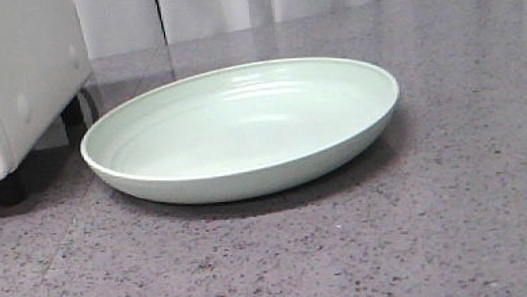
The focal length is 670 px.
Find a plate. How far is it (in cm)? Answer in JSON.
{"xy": [259, 129], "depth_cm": 44.3}
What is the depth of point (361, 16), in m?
0.68
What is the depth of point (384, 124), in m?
0.36
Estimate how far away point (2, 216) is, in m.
0.41
